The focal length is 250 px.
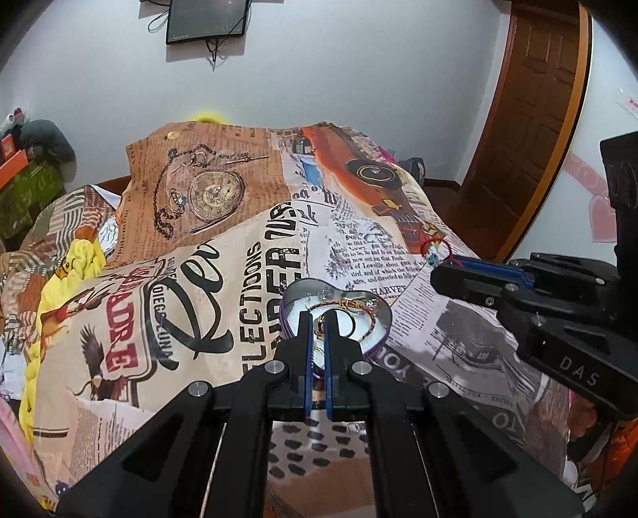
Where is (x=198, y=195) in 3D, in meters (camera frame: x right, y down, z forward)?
(-0.254, -0.133, 0.465)

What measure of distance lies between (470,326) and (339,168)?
0.537 metres

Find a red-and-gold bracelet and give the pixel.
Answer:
(369, 309)

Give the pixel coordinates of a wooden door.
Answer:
(532, 110)

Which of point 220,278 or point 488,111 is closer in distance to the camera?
point 220,278

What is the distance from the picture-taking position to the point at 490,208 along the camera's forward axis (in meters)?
1.637

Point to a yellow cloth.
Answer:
[78,262]

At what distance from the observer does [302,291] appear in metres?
0.230

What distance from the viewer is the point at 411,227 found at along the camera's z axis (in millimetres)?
376

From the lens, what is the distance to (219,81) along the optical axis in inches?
37.63

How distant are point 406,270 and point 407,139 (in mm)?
1628

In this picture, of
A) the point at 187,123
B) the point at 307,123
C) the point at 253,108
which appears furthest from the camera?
the point at 307,123

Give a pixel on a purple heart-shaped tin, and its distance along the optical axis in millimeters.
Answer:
(373, 343), 188 millimeters

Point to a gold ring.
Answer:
(347, 319)

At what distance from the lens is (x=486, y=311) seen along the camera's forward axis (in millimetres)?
249

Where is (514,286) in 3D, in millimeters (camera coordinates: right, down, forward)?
(93, 13, 90)

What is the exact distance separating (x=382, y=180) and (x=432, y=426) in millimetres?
649

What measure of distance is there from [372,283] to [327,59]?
1349 mm

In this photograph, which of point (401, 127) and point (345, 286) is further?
point (401, 127)

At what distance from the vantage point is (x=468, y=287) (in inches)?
4.23

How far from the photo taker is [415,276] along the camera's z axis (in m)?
0.300

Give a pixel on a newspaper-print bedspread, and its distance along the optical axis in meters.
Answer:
[247, 255], 0.301 meters

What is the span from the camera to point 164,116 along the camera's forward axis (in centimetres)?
96.3
